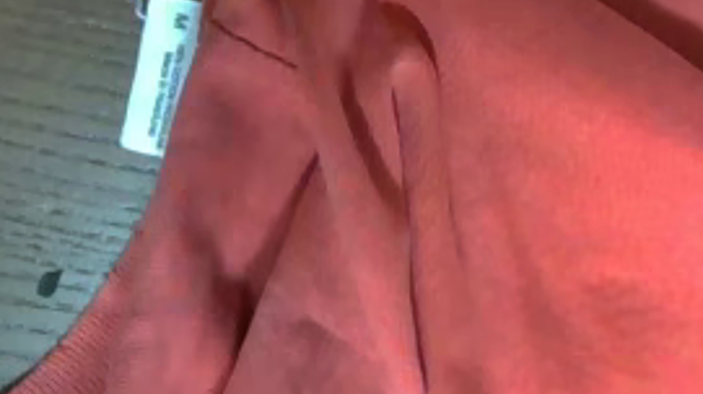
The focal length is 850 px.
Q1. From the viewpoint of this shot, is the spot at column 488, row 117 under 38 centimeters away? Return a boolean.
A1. True

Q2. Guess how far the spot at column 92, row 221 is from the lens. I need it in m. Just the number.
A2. 0.18

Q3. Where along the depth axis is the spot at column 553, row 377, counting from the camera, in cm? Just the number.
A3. 18

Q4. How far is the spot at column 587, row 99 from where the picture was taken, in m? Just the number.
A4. 0.16

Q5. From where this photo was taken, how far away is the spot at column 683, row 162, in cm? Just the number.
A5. 16

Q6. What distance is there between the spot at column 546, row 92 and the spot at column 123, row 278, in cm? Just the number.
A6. 9

